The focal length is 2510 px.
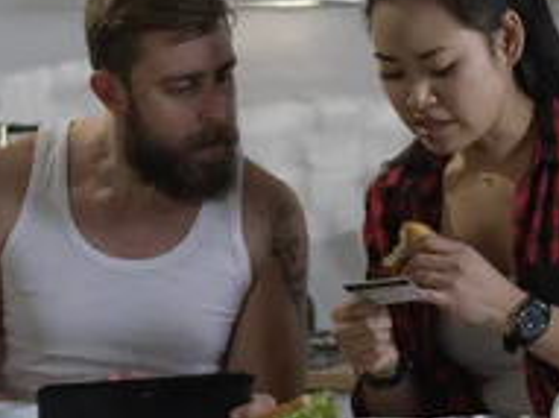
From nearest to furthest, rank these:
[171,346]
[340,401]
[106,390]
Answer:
[106,390], [171,346], [340,401]

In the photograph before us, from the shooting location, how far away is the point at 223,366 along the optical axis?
363 cm

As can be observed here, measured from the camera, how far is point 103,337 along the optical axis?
3.56 meters

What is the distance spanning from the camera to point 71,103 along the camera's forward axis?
5919 millimetres

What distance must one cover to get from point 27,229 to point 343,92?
87.7 inches

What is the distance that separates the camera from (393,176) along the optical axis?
3624 mm

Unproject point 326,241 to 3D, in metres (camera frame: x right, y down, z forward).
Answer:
(0.11, 0.07, 5.77)

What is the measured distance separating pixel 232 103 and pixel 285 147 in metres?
2.18

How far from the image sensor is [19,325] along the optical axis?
11.9ft

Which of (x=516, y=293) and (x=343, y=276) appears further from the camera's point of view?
(x=343, y=276)

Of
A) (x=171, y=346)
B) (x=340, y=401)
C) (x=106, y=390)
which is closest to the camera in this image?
(x=106, y=390)

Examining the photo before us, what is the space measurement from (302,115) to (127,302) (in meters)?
2.28

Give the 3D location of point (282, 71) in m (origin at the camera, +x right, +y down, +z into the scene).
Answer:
(0.01, -0.32, 5.79)

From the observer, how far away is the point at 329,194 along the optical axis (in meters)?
5.77

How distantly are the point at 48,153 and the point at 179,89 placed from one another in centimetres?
26

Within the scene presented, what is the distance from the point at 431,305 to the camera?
3420 millimetres

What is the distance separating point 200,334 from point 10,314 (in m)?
0.29

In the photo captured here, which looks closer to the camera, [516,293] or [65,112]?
[516,293]

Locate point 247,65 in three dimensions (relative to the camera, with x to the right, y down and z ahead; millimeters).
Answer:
(-74, -332, 5808)

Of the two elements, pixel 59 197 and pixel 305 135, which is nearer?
pixel 59 197

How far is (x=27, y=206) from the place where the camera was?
3.65m

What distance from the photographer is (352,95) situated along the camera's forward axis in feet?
18.9

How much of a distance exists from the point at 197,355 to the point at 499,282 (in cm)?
53
